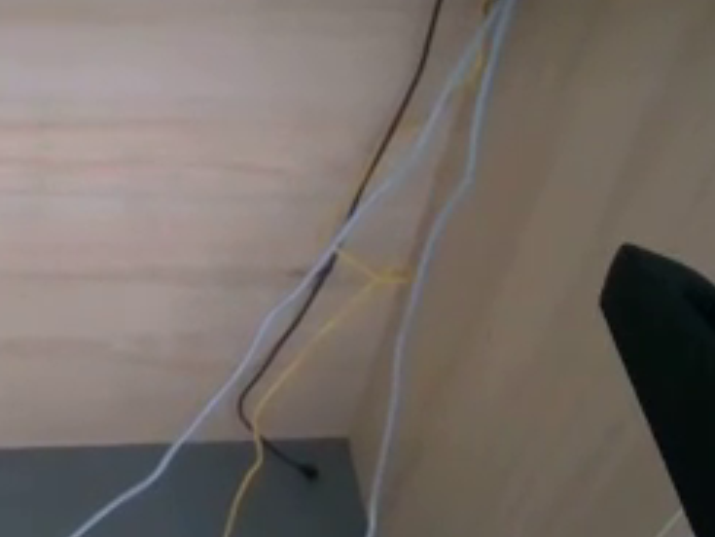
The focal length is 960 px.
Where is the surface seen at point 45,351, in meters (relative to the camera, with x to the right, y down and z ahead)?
(-0.370, 0.100, 1.130)

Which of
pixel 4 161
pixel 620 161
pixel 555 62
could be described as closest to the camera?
pixel 620 161

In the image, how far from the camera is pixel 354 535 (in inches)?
49.41

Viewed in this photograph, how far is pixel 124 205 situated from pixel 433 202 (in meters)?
0.32

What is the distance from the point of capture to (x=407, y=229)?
1.09 metres

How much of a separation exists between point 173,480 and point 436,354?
0.40 metres

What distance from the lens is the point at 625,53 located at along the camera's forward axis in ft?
2.52

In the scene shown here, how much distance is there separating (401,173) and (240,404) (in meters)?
0.40

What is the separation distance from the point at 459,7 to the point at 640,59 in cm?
22.0

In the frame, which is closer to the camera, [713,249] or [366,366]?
[713,249]

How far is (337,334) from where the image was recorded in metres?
1.20

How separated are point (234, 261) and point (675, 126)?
520 mm

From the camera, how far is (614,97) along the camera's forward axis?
0.78m

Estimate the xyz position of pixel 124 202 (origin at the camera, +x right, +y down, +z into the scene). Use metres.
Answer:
(-0.241, -0.067, 1.005)

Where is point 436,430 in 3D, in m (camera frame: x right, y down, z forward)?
(0.080, 0.174, 1.073)

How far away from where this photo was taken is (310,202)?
1.06 m

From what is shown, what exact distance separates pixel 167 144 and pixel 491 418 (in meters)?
0.41

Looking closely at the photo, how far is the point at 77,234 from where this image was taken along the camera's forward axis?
1019 mm

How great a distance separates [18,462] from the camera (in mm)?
1218

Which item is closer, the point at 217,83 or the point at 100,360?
the point at 217,83

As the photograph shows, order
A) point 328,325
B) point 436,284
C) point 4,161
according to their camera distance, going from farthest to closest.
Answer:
1. point 328,325
2. point 436,284
3. point 4,161

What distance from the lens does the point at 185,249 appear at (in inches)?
42.13

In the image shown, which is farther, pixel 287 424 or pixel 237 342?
pixel 287 424
